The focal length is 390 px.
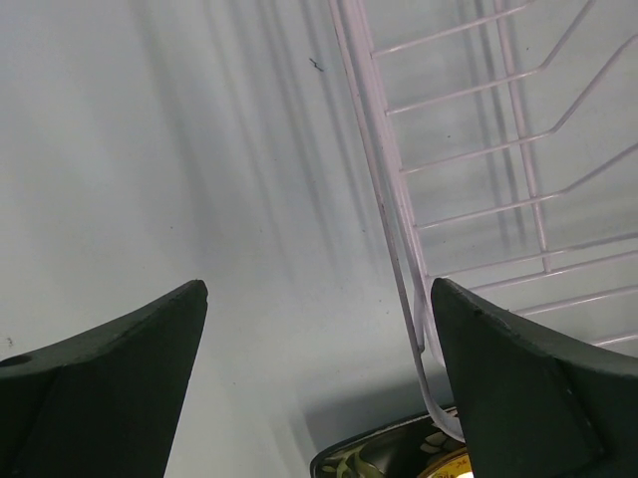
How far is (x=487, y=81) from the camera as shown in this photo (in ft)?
0.691

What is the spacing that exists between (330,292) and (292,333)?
0.038 meters

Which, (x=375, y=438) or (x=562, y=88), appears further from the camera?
(x=375, y=438)

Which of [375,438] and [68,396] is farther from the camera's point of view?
[375,438]

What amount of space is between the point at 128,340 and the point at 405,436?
20.2 centimetres

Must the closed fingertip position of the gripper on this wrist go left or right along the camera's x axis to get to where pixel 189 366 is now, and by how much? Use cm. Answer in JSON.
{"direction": "left", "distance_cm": 4.3}

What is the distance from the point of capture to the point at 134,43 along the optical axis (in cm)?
22.2

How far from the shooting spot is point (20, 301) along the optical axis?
0.874 ft

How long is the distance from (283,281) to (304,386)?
7.5 cm

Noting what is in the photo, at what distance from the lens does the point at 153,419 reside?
103 mm

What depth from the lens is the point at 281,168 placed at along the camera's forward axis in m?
0.231

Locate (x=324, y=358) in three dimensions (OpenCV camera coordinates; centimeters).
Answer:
(0.1, 7.7, 25.6)

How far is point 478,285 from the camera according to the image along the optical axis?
236 millimetres

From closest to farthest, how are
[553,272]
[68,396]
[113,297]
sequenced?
1. [68,396]
2. [553,272]
3. [113,297]

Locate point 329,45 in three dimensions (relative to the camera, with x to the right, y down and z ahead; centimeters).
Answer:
(0.4, -10.9, 21.4)

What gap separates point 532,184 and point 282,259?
15.3cm

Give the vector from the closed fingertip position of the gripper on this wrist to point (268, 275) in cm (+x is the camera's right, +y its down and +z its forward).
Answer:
(-3.2, 0.3, 9.7)

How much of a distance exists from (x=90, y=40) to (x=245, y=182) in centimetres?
12.1

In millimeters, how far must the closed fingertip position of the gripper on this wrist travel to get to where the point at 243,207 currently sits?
108

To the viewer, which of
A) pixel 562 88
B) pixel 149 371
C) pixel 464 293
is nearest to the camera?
pixel 149 371

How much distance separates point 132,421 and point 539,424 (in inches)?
3.54

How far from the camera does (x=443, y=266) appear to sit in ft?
0.772

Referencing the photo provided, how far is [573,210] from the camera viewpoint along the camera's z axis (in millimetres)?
221

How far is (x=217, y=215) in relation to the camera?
0.241 meters

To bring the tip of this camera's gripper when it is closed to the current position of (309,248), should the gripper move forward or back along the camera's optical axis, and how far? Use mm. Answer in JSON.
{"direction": "forward", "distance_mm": 91}

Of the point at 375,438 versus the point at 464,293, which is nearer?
the point at 464,293

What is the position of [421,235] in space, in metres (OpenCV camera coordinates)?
(0.059, -0.004, 0.233)
